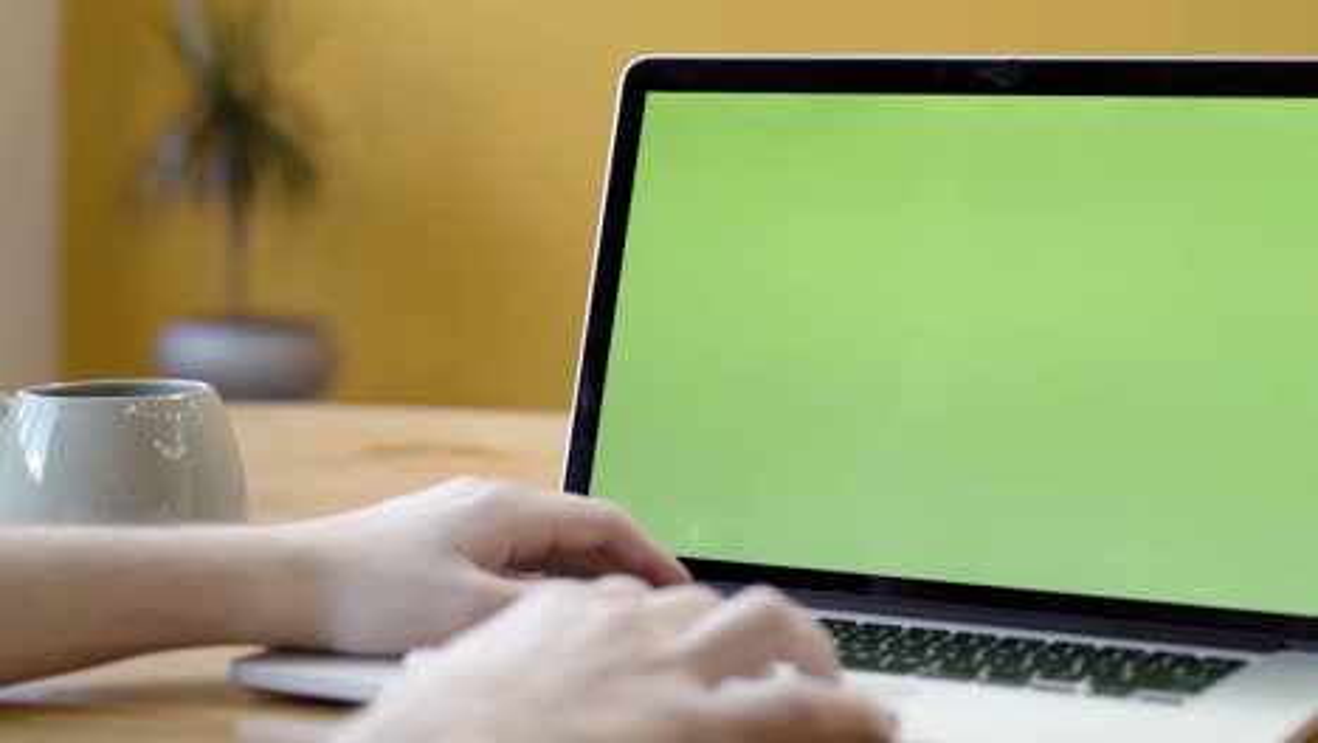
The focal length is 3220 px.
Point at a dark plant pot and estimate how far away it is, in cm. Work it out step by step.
Location: (249, 356)
Endpoints: (156, 347), (333, 364)
Span in pixels = √((333 − 156)² + (364 − 347)²) = 178 px
True span ≈ 21.0 cm
Distance = focal length × true span ÷ span in pixels = 3220 × 21.0 ÷ 178 = 379.9 cm
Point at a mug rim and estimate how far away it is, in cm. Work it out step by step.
Location: (116, 398)
Endpoints: (15, 395), (212, 389)
Span in pixels = √((212 − 15)² + (395 − 389)²) = 197 px
True span ≈ 7.6 cm
Distance = focal length × true span ÷ span in pixels = 3220 × 7.6 ÷ 197 = 124.2 cm
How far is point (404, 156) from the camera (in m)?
4.07
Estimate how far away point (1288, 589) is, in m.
1.12
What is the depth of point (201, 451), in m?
1.20
